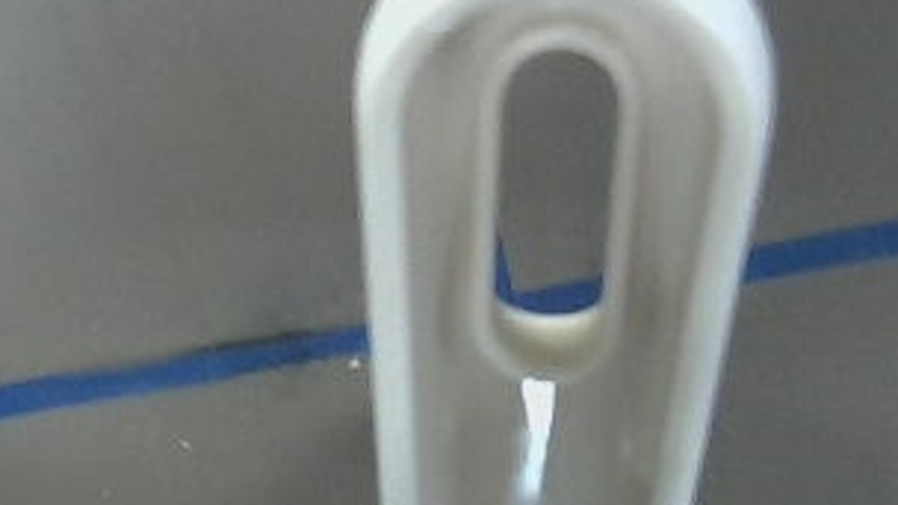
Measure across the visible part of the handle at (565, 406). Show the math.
True size: about 3.2 cm
Opposite edges: (376, 393), (706, 417)
Apparent size = sqrt((706 - 376)^2 + (417 - 393)^2) = 331 px
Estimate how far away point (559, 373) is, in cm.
14.8
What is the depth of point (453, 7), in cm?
10.7
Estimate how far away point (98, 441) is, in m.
0.36
